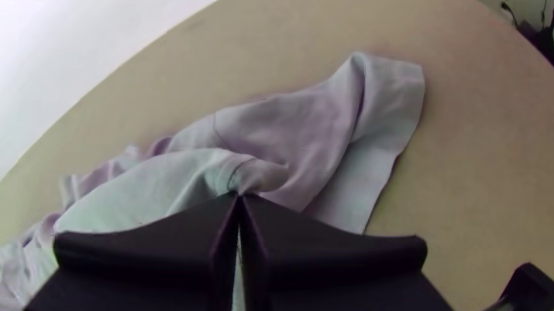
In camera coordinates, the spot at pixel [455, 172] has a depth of 15.0 cm.
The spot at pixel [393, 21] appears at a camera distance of 22.0 cm.
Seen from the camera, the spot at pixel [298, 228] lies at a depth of 6.4 cm.
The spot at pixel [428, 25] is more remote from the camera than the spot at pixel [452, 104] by 3.5 cm.
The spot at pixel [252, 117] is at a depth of 17.9 cm.
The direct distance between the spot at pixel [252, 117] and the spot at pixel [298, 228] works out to 12.5 cm.
